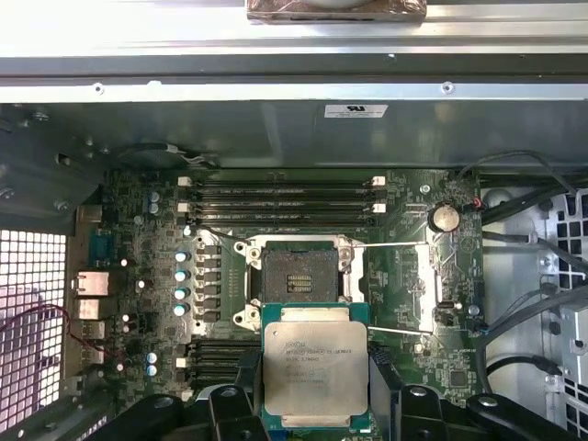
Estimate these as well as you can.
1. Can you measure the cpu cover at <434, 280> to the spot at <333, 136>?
I'd say 11.1 centimeters.
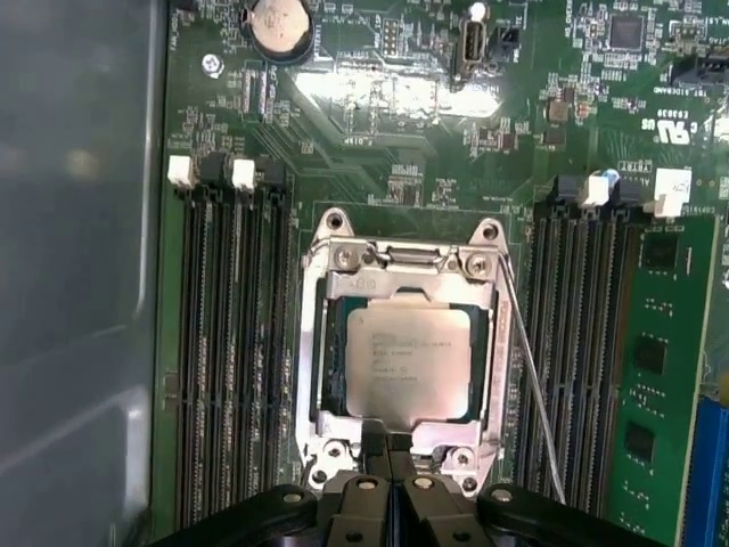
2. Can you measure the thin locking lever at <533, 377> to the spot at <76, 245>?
I'd say 15.2 centimeters.
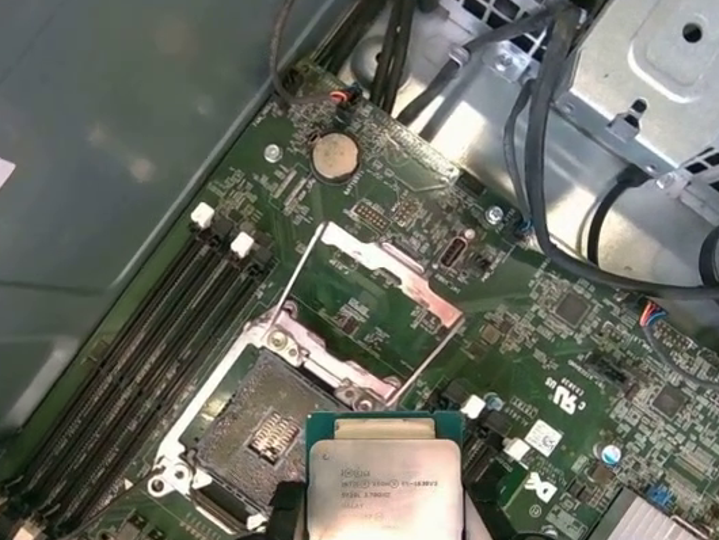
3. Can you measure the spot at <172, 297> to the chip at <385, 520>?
I'd say 13.7 centimeters.
